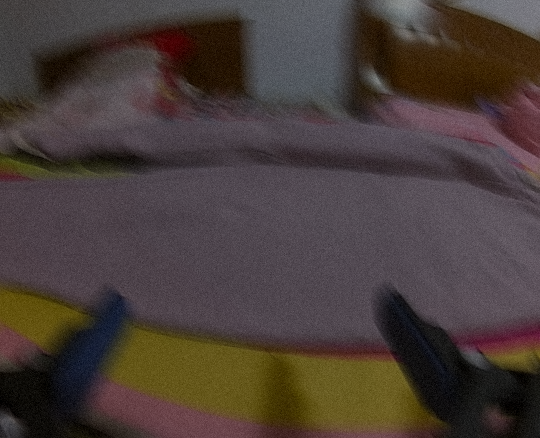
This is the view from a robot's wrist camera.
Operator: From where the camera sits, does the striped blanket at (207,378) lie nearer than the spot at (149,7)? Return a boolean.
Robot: true
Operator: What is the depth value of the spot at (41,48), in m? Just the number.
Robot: 1.401
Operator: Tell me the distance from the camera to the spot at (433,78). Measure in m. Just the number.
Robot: 1.296
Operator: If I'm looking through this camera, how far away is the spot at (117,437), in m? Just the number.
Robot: 0.117
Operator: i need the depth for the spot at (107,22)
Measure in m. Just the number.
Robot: 1.362
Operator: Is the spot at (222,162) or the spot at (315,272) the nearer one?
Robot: spot at (315,272)
